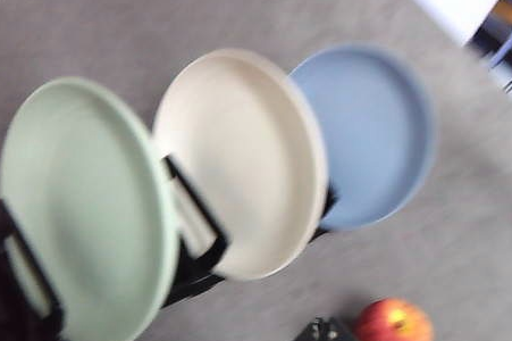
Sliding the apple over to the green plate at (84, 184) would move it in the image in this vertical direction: up.
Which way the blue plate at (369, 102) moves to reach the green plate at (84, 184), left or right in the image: left.
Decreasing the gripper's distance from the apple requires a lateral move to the right.
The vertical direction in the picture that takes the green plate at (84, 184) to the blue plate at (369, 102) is up.
